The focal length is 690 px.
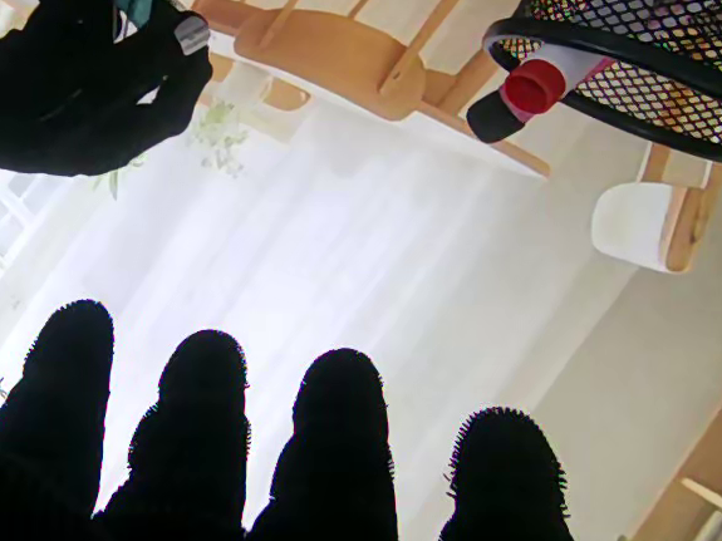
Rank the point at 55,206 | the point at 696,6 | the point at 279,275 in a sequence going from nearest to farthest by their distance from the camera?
the point at 696,6 < the point at 279,275 < the point at 55,206

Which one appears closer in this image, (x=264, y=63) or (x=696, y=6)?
(x=696, y=6)

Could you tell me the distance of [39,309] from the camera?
1.752ft

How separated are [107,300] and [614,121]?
0.38 metres

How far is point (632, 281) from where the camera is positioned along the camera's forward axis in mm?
423

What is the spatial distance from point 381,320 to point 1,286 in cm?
34.3

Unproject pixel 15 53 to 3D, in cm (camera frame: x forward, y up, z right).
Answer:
(28.3, 10.0, -15.7)

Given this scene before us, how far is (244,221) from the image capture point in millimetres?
494

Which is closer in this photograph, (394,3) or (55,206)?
(394,3)

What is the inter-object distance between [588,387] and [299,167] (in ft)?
0.72

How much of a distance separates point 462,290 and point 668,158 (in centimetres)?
13.2

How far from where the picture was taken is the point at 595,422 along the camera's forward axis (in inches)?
16.11

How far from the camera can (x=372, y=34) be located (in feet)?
1.67

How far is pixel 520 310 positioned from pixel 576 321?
0.03 m

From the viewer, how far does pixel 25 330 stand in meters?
0.53

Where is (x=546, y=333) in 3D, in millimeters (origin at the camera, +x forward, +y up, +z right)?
(426, -33, 97)

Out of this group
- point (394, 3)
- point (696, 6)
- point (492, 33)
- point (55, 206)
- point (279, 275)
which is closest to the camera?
point (696, 6)

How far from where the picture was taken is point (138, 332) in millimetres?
498

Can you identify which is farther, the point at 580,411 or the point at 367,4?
the point at 367,4

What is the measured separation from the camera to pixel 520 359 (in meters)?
0.43

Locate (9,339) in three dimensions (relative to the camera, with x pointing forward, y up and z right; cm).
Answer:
(53.6, -6.2, -29.4)

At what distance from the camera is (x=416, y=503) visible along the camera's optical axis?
0.42 meters
